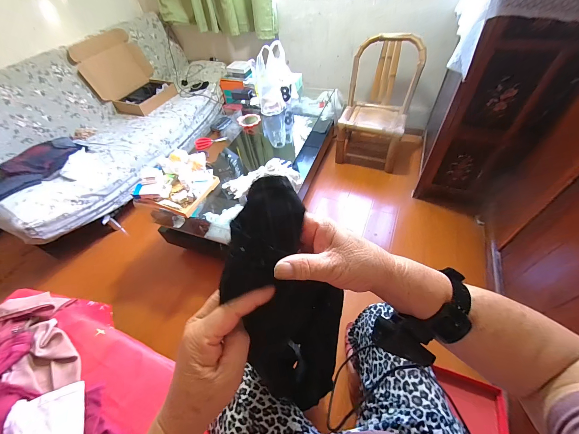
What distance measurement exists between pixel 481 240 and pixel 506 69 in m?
0.74

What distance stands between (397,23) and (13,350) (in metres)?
2.25

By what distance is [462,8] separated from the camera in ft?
4.33

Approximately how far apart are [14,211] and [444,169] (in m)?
2.15

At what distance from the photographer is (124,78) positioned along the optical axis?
2.01 metres

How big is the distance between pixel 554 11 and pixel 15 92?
2597mm

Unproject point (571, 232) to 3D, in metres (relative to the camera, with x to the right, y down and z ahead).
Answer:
(0.860, 0.047, 0.764)

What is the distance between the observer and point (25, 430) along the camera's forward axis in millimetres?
528

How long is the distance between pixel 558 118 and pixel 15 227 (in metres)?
2.22

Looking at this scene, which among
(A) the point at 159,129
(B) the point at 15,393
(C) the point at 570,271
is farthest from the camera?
(A) the point at 159,129

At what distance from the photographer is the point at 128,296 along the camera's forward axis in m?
1.57

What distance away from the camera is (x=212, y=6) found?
1.86 m

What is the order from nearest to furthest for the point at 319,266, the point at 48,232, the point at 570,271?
the point at 319,266, the point at 570,271, the point at 48,232

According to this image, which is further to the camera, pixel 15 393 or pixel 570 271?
pixel 570 271

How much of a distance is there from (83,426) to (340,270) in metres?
0.72

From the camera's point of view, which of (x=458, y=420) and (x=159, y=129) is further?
(x=159, y=129)

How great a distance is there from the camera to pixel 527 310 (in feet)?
0.81

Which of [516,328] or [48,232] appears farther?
[48,232]

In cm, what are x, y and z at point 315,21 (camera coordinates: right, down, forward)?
(17.9, -137.4, 175.9)

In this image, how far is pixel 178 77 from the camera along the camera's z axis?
228.4 centimetres

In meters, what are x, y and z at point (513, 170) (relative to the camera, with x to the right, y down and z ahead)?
(0.958, -0.198, 1.073)

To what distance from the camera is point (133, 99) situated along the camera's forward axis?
199.6 cm

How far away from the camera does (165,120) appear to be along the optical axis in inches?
71.63
